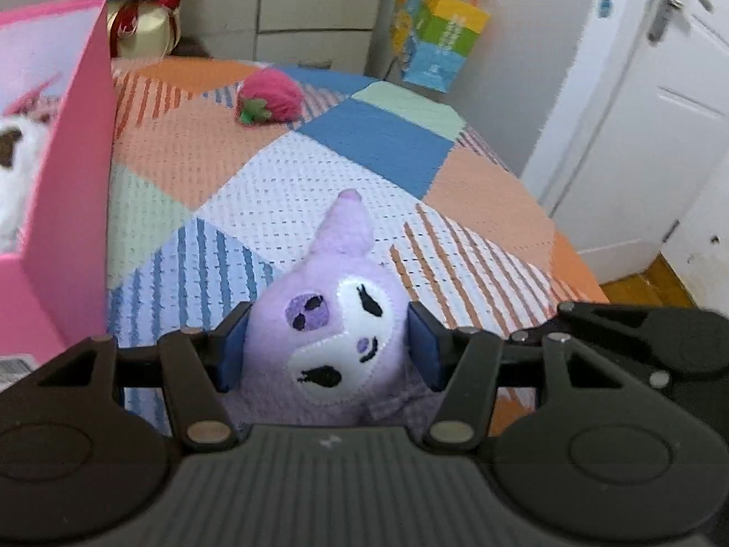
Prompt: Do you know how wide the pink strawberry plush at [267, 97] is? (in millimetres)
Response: About 58 millimetres.

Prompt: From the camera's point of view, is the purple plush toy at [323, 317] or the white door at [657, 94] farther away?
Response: That would be the white door.

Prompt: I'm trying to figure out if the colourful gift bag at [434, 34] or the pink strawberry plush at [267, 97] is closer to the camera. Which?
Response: That would be the pink strawberry plush.

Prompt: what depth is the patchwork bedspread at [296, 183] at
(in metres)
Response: Depth: 0.307 metres.

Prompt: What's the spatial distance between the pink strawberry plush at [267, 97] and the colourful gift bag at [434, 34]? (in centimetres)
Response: Approximately 50.7 centimetres.

